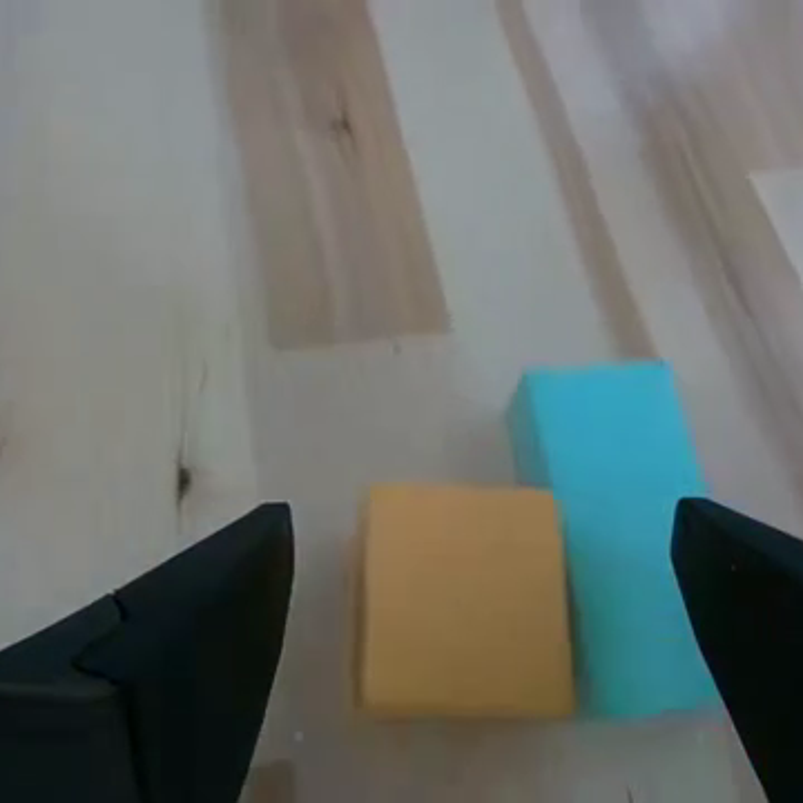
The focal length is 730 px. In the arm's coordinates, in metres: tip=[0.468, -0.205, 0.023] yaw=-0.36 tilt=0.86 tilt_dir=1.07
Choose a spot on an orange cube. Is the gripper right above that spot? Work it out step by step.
Orange cube: pixel (462, 601)
Spot straight below the gripper: (484, 534)
Error right in the image: about -0.005 m
Error up in the image: about -0.012 m
Image right, in the arm's axes = (cos(yaw), sin(yaw)) = (cos(-0.36), sin(-0.36)) = (0.936, -0.352)
Image up, in the arm's axes = (-sin(yaw), cos(yaw)) = (0.352, 0.936)
Move = error right * image right + error up * image up = -0.005 * (0.936, -0.352) + (-0.012) * (0.352, 0.936) = (-0.009, -0.009) m
New position = tip + move = (0.468, -0.205) + (-0.009, -0.009) = (0.459, -0.214) m
Distance to move = sqrt((-0.009)^2 + (-0.009)^2) = 0.013 m
Lined up (within 0.02 m)? 0.013 < 0.02, so yes
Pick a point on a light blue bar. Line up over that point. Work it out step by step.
Light blue bar: pixel (610, 536)
Spot straight below the gripper: (484, 534)
Error right in the image: about 0.023 m
Error up in the image: about 0.002 m
Image right, in the arm's axes = (cos(yaw), sin(yaw)) = (cos(-0.36), sin(-0.36)) = (0.936, -0.352)
Image up, in the arm's axes = (-sin(yaw), cos(yaw)) = (0.352, 0.936)
Move = error right * image right + error up * image up = 0.023 * (0.936, -0.352) + 0.002 * (0.352, 0.936) = (0.022, -0.006) m
New position = tip + move = (0.468, -0.205) + (0.022, -0.006) = (0.490, -0.211) m
Distance to move = sqrt(0.022^2 + (-0.006)^2) = 0.023 m
Lined up to begin with (within 0.02 m)? 0.023 >= 0.02, so no
